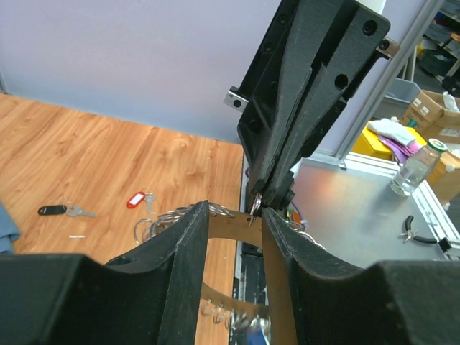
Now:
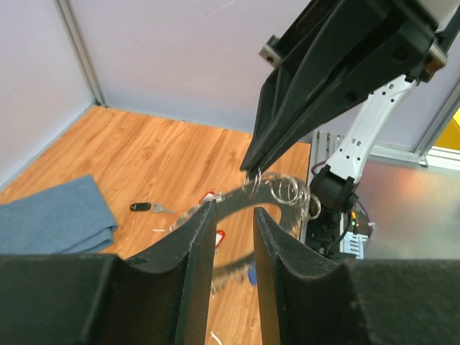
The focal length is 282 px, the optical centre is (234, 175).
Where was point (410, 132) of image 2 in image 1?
[332, 138]
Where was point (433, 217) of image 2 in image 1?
[353, 213]
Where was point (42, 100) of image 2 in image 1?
out of view
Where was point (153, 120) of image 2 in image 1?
[69, 113]
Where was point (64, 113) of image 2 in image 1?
out of view
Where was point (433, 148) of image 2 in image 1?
[349, 153]
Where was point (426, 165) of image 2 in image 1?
[345, 168]
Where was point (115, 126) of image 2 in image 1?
[18, 116]
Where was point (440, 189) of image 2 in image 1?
[357, 189]
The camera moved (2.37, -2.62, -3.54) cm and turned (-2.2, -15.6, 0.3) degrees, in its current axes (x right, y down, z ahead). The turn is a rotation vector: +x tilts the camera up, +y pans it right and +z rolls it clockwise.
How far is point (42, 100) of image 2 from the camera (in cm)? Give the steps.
Match in image 1: out of view, so can't triangulate
Estimated depth ≈ 75.6 cm
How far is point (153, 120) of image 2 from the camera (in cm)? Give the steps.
Match in image 1: (69, 113)
Lens distortion: small
Corrected for the turn = (69, 113) rotated by (2.2, 15.6, -0.3) degrees = (159, 109)
Parallax in y = 109 - 120 = -11 px
Pixels from centre = 109 - 175 = -66 px
Depth = (focal length * move down - pixels from centre * move ahead) / parallax = (282 * (-2.62) - (-66) * (-3.54)) / (-11) = (-738.84 - 233.64) / (-11) = -972.48 / (-11) = 88.4 cm
